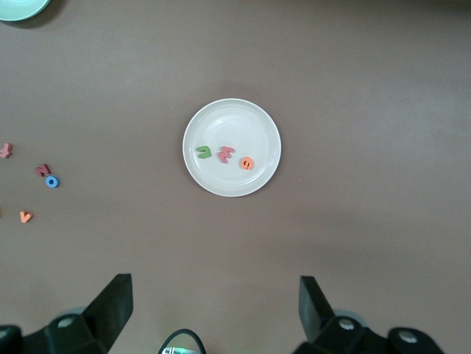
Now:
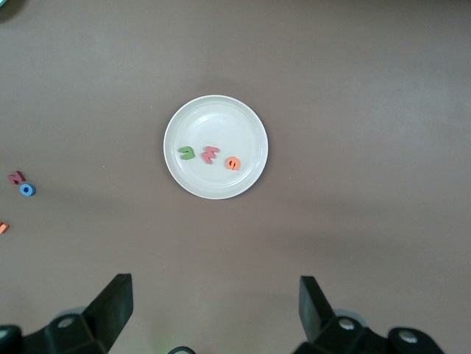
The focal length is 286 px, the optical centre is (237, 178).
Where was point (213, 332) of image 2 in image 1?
[221, 325]
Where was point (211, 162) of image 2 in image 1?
[226, 161]
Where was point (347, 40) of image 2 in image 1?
[359, 51]
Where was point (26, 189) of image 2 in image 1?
[51, 182]
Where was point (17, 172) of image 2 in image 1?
[44, 165]
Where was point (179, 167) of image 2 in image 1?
[197, 166]
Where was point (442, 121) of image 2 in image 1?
[447, 129]
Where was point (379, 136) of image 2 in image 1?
[386, 142]
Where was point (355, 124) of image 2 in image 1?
[364, 130]
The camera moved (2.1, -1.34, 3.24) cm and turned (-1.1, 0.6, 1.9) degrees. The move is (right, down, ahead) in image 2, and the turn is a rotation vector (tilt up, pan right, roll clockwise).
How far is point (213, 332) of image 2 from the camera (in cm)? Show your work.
In image 1: (221, 325)
Lens distortion: small
With the camera's turn undone = (221, 325) rotated by (1.1, -0.6, -1.9) degrees = (223, 319)
Shift in y = 319 - 332 = -13 px
Pixels from centre = 319 - 178 = 141 px
Depth = (focal length * move down - pixels from centre * move ahead) / shift = (286 * (-1.34) - 141 * 3.24) / (-13) = (-383.24 - 456.84) / (-13) = -840.08 / (-13) = 64.6 cm
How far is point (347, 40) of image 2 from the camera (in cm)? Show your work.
In image 1: (359, 51)
Lens distortion: small
With the camera's turn undone = (359, 51) rotated by (1.1, -0.6, -1.9) degrees = (352, 41)
Shift in x = 352 - 347 = 5 px, too small to triangulate
Estimated depth ≈ 52.5 cm
